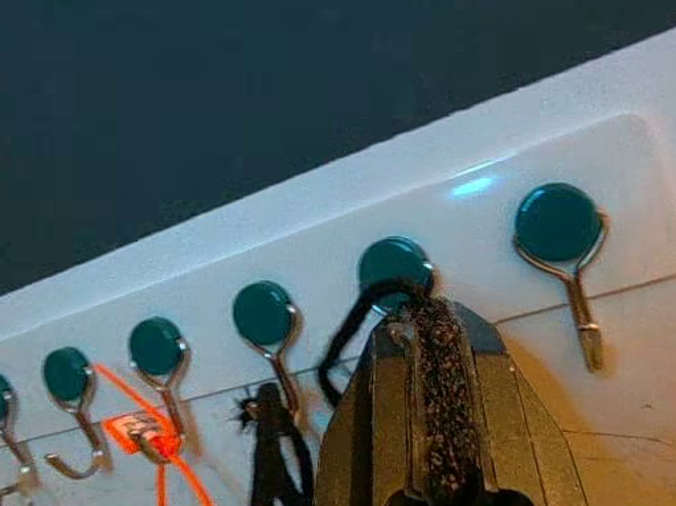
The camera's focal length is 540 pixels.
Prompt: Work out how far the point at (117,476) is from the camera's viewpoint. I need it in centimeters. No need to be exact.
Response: 19 centimeters

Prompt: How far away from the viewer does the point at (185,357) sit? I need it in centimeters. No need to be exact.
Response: 17 centimeters

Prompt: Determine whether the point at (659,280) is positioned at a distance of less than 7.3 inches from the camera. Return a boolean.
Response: True

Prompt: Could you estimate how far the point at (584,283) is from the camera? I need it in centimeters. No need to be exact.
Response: 12 centimeters

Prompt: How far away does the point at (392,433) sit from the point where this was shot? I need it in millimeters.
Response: 73 millimeters

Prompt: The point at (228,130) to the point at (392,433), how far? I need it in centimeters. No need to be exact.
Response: 11 centimeters

